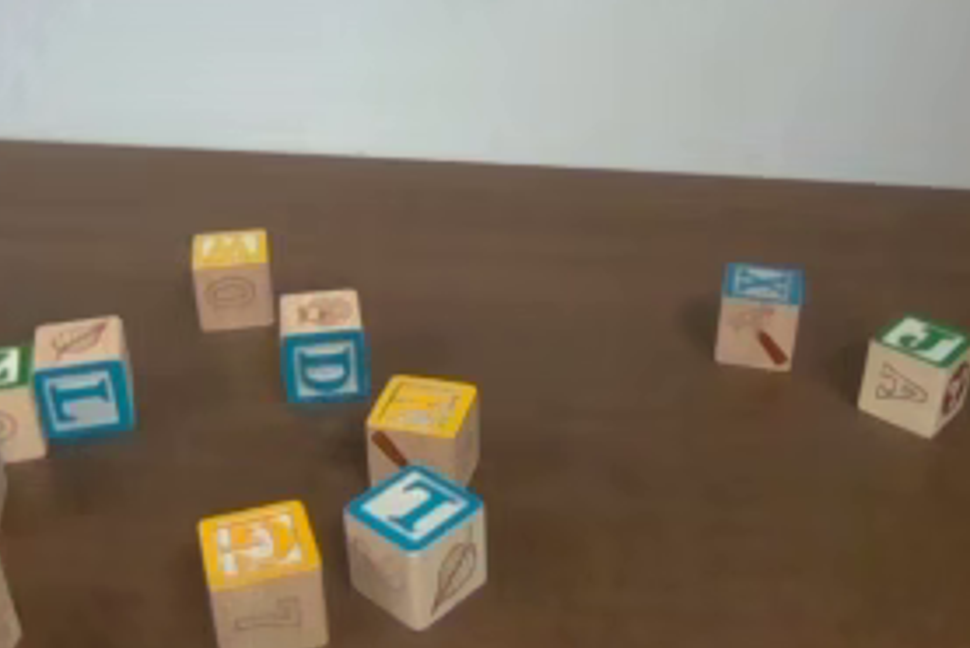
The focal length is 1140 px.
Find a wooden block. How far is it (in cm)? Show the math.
Location: (253, 544)
Edge pixels: (211, 594), (321, 572)
Size in the image = sqrt((321 - 211)**2 + (594 - 572)**2) = 112 px
True size ~ 3.0 cm
Depth = focal length * true size / size in the image = 1140 * 3.0 / 112 = 30.5 cm
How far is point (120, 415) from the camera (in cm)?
41.4
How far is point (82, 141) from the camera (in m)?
0.658
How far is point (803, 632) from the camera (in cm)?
33.9
